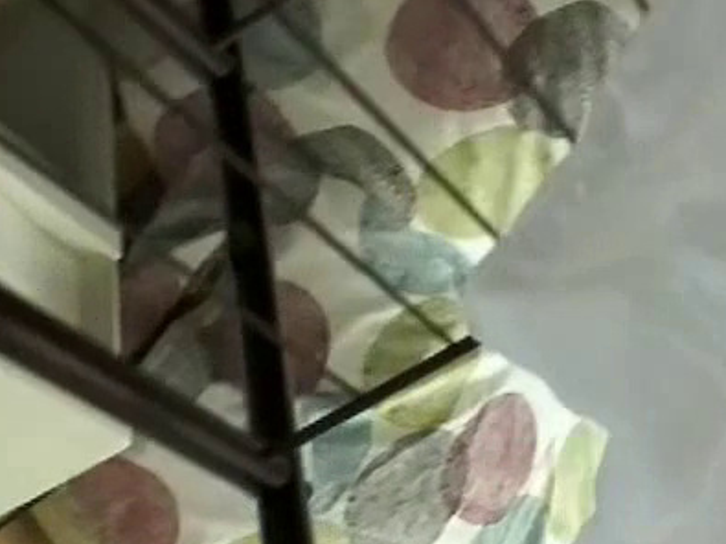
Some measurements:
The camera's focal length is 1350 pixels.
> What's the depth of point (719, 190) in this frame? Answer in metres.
0.17 m
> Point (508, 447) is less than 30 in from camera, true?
No
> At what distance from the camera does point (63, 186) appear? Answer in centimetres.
116 cm
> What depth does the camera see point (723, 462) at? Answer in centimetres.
17 cm
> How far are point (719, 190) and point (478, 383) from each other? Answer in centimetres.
117 cm
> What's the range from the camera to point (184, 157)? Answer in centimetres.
127 cm
